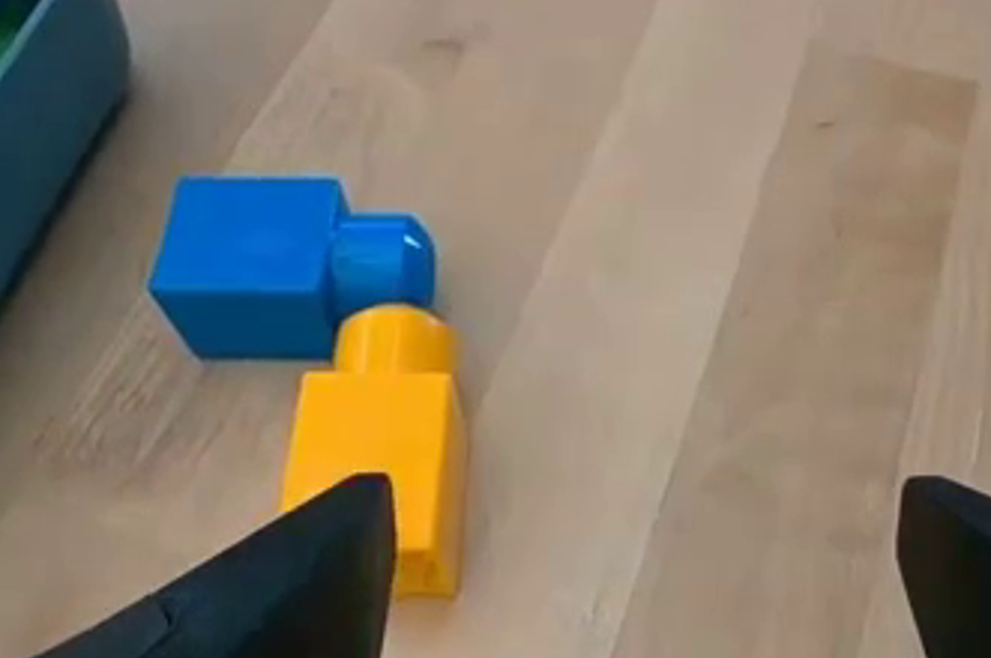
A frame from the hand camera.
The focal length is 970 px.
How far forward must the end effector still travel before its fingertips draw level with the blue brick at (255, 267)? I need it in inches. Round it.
4 inches
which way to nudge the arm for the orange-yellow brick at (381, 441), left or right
left
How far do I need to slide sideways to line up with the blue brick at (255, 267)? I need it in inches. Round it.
left: 3 inches
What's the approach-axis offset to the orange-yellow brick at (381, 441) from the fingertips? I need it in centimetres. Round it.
8 centimetres
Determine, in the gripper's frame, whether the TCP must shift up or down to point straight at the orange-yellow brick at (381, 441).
down
